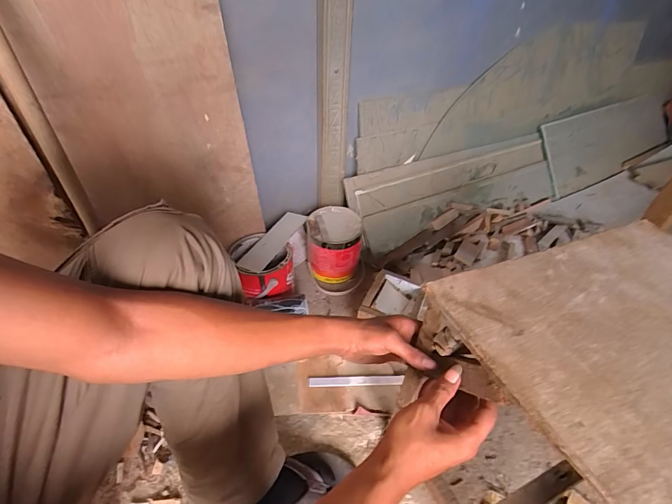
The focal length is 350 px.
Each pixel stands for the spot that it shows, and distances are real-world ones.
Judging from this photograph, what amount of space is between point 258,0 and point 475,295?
796 mm

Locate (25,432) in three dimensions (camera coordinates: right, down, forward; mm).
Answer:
(-262, 152, 291)

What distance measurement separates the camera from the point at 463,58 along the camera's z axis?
1.178 m

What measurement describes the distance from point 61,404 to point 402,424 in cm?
31.1

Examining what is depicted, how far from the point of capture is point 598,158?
4.829 feet

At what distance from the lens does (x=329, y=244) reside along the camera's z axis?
34.66 inches

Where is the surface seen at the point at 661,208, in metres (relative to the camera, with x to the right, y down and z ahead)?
(0.453, -0.061, 0.480)

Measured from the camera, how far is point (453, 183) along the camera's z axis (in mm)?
1147

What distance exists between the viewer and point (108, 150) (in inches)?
25.74

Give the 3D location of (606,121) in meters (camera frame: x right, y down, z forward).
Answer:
(1.167, -0.562, 1.490)

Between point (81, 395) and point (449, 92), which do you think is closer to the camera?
point (81, 395)

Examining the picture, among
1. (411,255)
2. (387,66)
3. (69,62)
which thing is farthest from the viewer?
(387,66)

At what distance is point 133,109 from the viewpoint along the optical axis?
63.8 centimetres

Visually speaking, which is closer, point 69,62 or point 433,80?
point 69,62

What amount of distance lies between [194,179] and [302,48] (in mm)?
397

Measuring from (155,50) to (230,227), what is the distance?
1.259 feet

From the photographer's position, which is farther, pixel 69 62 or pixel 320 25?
pixel 320 25

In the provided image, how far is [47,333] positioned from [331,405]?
54.5 cm

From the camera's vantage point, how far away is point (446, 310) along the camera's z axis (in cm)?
35.8

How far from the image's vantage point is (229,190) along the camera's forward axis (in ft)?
2.673

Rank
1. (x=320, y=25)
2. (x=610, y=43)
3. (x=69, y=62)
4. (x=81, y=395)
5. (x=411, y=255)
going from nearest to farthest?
(x=81, y=395) < (x=69, y=62) < (x=320, y=25) < (x=411, y=255) < (x=610, y=43)

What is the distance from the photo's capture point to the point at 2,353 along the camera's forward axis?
0.765 feet

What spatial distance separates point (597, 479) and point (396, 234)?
82.1 centimetres
